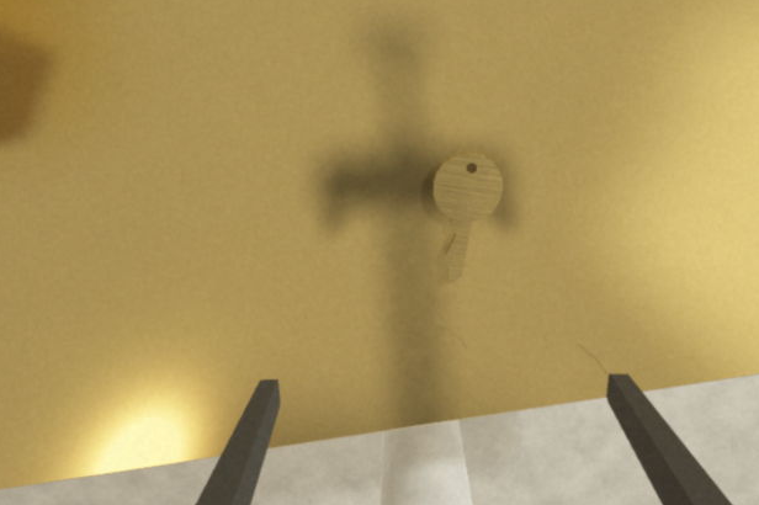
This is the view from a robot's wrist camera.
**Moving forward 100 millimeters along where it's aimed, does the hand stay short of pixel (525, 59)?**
No.

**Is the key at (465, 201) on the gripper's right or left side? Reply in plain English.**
Confirmed: right.

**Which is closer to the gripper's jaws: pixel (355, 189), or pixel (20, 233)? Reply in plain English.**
Pixel (355, 189) is closer.

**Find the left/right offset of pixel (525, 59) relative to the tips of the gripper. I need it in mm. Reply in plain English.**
33 millimeters right, roughly.

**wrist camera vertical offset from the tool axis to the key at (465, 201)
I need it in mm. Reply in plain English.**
A correction of 31 millimeters up.

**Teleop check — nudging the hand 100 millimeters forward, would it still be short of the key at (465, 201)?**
No.

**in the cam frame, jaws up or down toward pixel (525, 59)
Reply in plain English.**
In the picture, up.

